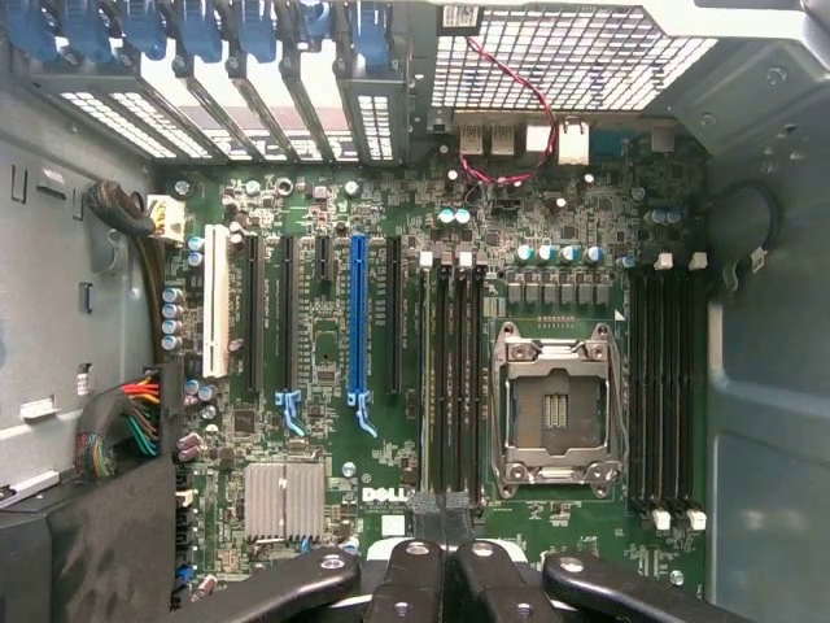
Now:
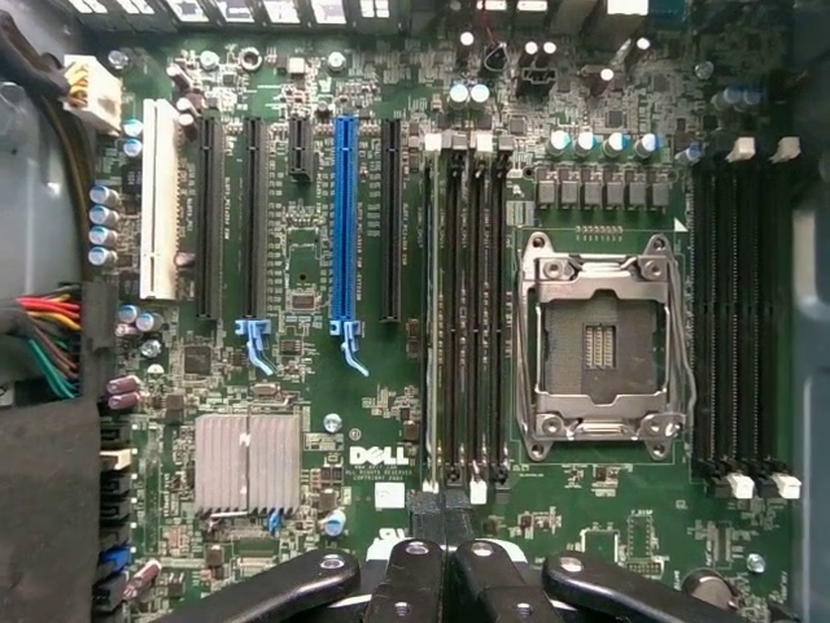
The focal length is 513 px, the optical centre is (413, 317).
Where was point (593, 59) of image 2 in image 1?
[551, 185]
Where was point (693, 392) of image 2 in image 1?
[627, 446]
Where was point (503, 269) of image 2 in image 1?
[481, 350]
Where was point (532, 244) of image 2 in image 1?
[503, 331]
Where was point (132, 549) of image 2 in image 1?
[194, 567]
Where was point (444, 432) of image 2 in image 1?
[435, 476]
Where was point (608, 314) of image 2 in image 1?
[562, 386]
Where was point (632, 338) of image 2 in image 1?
[580, 404]
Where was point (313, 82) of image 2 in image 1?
[333, 204]
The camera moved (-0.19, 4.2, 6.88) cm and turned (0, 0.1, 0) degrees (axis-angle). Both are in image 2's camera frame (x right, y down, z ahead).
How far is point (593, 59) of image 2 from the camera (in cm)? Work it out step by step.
Same point in image 1: (551, 185)
Lens distortion: small
Without the rotation = (551, 185) rotated by (0, -0.1, 0) degrees = (550, 185)
Parallax in y = 185 - 59 = 126 px
Pixels from centre = 185 - 317 = -132 px
Depth = (focal length * move down - pixels from centre * move ahead) / parallax = (513 * 4.2 - (-132) * 6.88) / 126 = (2154.6 - (-908.16)) / 126 = 3062.76 / 126 = 24.3 cm
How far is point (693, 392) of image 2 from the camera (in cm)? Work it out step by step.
Same point in image 1: (627, 446)
Lens distortion: small
Without the rotation = (627, 446) rotated by (0, -0.1, 0) degrees = (626, 446)
Parallax in x = 626 - 693 = -67 px
Pixels from centre = 626 - 413 = 213 px
Depth = (focal length * move right - pixels from centre * move ahead) / parallax = (513 * (-0.19) - 213 * 6.88) / (-67) = (-97.47 - 1465.44) / (-67) = -1562.91 / (-67) = 23.3 cm
